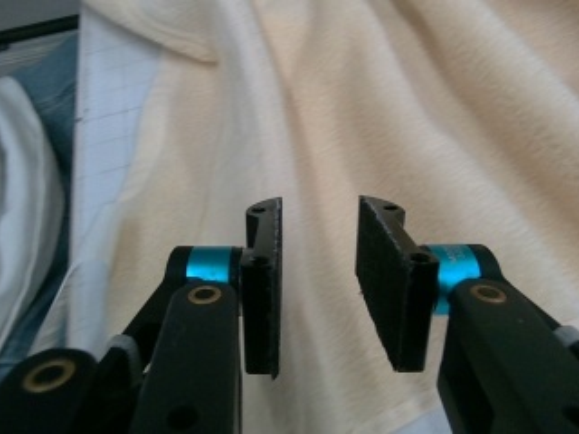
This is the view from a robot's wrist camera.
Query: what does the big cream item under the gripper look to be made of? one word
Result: fabric
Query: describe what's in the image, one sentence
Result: A wrist-camera view of two open black gripper fingers over a rumpled cream cloth on a white surface with grid lines, with some blue and white fabric at the left edge.
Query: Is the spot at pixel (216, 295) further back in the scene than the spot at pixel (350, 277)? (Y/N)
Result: N
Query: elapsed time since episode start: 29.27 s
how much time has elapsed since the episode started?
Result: 29.27 s
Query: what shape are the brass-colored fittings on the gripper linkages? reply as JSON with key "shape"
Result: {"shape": "round"}
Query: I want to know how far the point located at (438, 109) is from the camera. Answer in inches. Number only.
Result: 7.7
